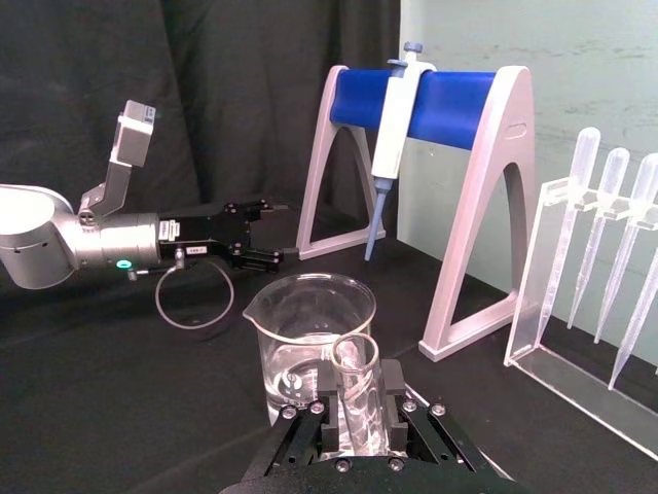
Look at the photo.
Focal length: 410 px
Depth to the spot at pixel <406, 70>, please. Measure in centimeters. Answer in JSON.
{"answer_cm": 40.5}

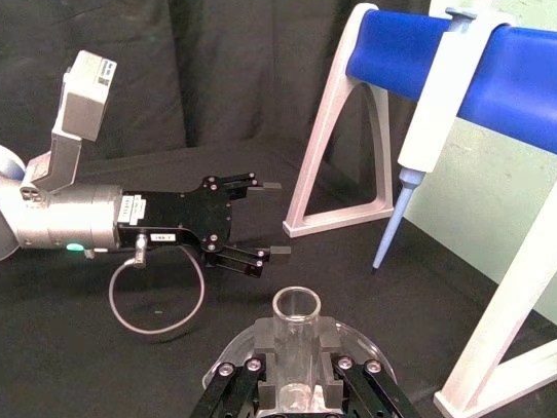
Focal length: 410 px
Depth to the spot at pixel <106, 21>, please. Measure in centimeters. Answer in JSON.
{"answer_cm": 62.5}

